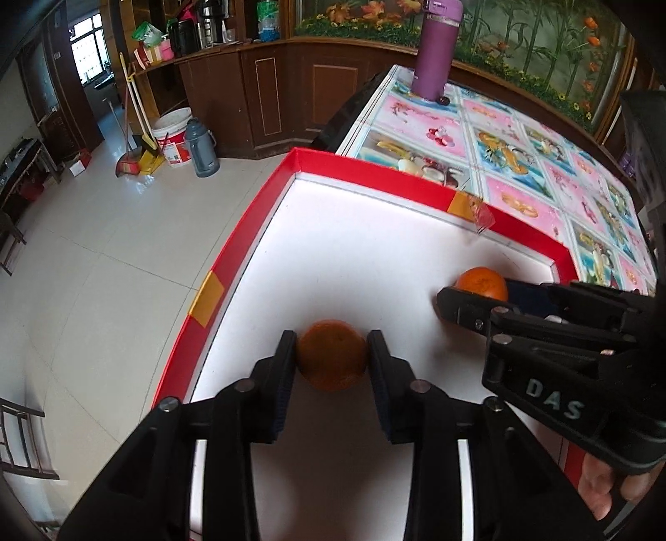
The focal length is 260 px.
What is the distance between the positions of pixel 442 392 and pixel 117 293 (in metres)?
1.332

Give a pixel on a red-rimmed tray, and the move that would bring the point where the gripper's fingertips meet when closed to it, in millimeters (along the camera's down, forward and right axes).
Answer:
(233, 266), offset (-39, 0, -51)

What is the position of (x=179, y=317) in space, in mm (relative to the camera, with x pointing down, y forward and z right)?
(170, 867, -588)

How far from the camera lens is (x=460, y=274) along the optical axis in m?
0.156

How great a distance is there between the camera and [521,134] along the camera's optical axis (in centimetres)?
32.8

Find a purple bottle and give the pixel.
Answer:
(435, 45)

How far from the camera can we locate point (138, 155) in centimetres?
133.0

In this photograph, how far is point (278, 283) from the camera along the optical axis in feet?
0.465

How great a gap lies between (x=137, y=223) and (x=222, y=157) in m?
0.658

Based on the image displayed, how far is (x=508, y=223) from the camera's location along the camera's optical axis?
16.2cm

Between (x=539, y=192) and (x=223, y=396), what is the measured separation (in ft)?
1.218

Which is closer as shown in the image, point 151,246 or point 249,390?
point 249,390

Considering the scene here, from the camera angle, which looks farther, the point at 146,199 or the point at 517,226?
the point at 146,199

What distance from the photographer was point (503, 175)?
0.237m

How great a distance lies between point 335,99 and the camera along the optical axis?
1072mm

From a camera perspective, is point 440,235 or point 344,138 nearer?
point 440,235

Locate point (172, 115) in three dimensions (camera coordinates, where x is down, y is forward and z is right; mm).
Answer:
(-1006, 1163, -1001)

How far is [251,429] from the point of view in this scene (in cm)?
6.5

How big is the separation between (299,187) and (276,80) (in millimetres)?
1247
